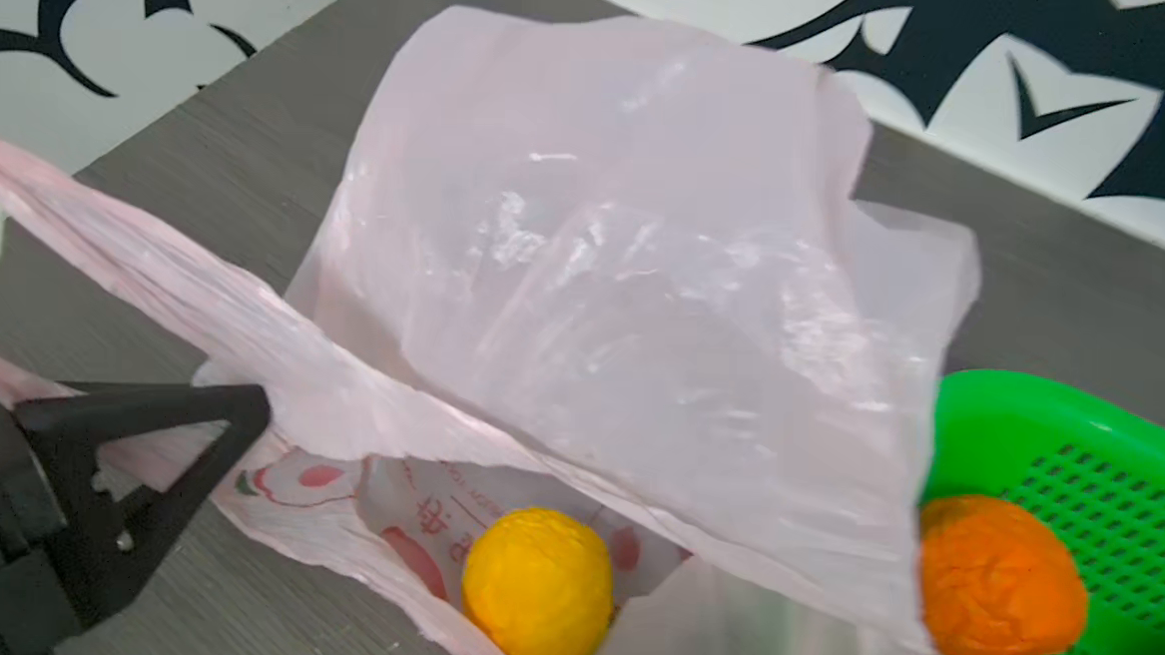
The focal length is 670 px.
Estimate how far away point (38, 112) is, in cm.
50.3
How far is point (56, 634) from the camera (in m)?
0.176
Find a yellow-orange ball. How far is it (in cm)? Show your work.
Pixel: (539, 592)
Edges: (491, 640), (598, 537)
Size in pixels = sqrt((598 - 491)^2 + (640 - 537)^2) = 149 px
True size: about 6.0 cm
Depth = focal length * true size / size in pixels = 670 * 6.0 / 149 = 27.0 cm
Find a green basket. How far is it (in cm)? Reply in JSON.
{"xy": [1053, 417], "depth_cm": 29.6}
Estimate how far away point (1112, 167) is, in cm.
50.2
